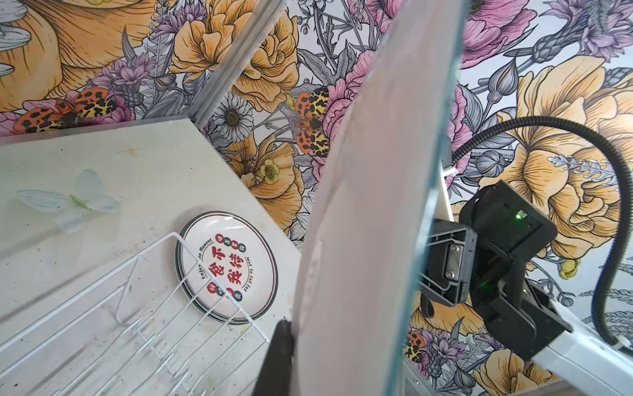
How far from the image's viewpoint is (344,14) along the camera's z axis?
1.889 feet

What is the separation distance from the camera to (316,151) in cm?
69.2

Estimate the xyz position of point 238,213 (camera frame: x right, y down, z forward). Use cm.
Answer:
(-17.7, 3.1, 63.0)

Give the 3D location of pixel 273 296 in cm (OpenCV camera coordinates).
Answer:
(-8.1, 16.6, 53.1)

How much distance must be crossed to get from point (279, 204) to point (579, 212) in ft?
2.100

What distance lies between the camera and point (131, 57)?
0.453m

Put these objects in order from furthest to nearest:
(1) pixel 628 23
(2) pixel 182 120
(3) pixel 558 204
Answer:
1. (2) pixel 182 120
2. (3) pixel 558 204
3. (1) pixel 628 23

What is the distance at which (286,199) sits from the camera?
761 mm

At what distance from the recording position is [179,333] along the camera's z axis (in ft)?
1.345

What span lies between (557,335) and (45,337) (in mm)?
550

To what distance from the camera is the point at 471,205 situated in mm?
333

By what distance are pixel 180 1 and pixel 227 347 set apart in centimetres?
52.5

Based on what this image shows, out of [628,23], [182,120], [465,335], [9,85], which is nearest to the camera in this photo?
[9,85]

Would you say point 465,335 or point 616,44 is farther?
point 465,335

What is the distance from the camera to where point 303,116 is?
67.5cm

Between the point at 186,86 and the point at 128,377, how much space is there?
1.754ft

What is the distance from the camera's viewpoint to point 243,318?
46.1 centimetres

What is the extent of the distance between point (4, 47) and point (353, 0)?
557mm

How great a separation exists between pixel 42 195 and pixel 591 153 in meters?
0.894

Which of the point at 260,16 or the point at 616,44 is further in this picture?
the point at 260,16

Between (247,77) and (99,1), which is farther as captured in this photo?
(247,77)

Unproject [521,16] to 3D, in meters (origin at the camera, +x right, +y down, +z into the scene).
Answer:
(0.361, -0.301, 0.496)

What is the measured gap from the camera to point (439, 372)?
782 millimetres
